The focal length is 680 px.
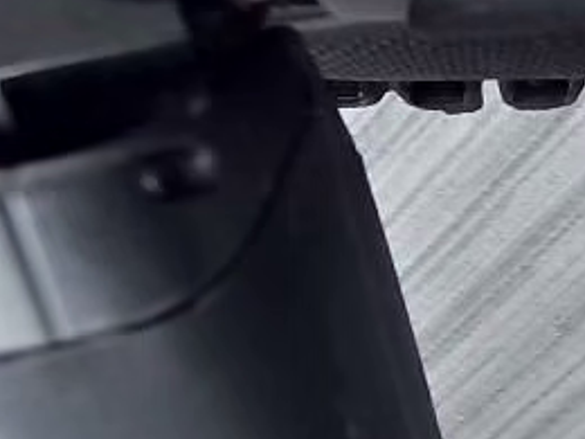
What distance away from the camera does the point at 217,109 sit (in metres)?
0.044

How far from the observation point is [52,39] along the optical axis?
5.0 centimetres

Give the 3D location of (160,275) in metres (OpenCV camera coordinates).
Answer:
(-0.007, 0.003, 0.041)

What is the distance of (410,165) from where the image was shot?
2.212ft

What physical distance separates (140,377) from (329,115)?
24 mm

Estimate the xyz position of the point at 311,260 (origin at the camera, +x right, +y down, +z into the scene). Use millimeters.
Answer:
(1, 3, 45)

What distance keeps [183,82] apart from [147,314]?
1.5 cm

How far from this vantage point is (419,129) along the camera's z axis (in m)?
0.668

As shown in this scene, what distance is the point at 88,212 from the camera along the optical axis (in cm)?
4.1

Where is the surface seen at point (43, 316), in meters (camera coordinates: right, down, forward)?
(-0.014, 0.006, 0.043)

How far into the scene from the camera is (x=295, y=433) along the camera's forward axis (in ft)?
0.142

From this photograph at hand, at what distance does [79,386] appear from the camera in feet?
0.144

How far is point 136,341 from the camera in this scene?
42 millimetres

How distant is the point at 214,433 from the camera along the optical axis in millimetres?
43
